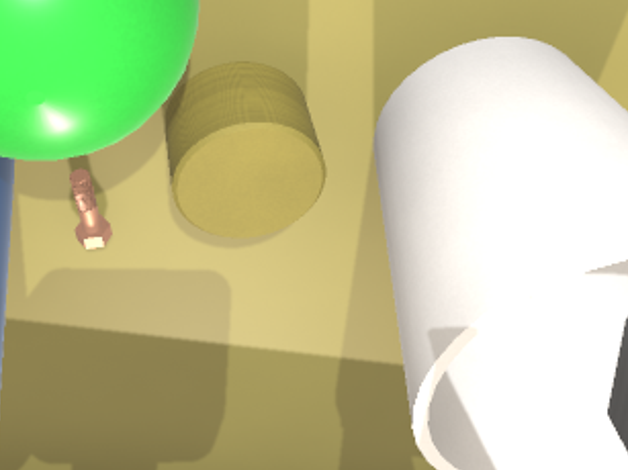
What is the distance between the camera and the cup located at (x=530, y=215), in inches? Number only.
6.9

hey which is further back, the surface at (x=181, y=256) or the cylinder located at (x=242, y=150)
surface at (x=181, y=256)

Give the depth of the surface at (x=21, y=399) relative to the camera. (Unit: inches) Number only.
11.4

